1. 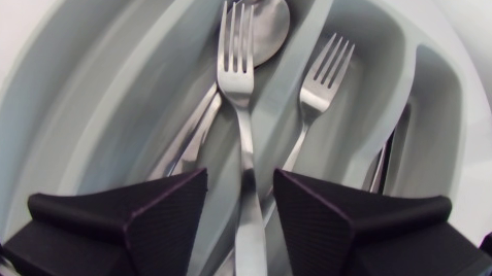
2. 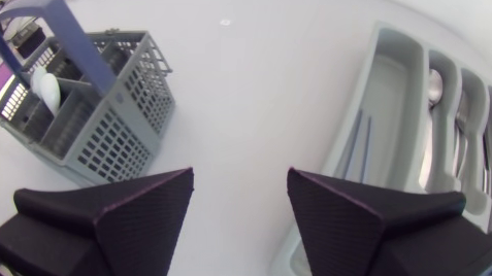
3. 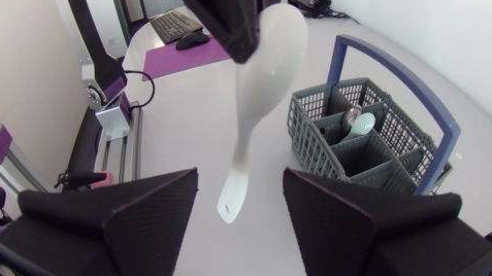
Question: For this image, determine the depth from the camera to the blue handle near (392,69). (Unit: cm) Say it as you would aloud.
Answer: Twenty centimetres.

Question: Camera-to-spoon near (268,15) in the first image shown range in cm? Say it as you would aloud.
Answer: Fourteen centimetres.

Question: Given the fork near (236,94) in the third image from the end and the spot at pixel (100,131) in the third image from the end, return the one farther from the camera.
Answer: The fork near (236,94) in the third image from the end.

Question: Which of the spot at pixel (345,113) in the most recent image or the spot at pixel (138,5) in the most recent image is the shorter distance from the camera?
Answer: The spot at pixel (345,113) in the most recent image.

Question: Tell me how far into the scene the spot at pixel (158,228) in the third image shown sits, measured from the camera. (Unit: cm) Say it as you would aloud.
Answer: Seven centimetres.

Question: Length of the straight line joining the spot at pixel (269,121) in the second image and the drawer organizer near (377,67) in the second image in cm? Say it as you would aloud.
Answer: Nineteen centimetres.

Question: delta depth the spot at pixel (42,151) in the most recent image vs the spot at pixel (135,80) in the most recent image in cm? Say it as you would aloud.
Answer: Sixty-one centimetres.

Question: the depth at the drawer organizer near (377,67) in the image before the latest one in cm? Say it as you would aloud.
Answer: Thirty centimetres.

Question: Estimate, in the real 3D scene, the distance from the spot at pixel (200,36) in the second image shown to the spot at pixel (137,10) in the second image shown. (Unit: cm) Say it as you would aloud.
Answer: Twenty-three centimetres.

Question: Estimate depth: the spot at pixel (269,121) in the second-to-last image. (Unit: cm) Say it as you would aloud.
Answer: Twenty-eight centimetres.

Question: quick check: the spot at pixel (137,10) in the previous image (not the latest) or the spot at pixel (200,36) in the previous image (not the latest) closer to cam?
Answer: The spot at pixel (200,36) in the previous image (not the latest).

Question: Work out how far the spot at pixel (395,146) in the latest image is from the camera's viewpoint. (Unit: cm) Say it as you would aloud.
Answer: Thirty-two centimetres.

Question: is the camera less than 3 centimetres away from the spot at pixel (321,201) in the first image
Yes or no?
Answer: No.

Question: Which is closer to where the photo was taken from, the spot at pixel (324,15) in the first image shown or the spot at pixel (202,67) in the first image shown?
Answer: The spot at pixel (324,15) in the first image shown.

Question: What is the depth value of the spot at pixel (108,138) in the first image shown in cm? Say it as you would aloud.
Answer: Ten centimetres.

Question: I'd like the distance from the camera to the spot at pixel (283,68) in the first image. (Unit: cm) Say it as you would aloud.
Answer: Twelve centimetres.

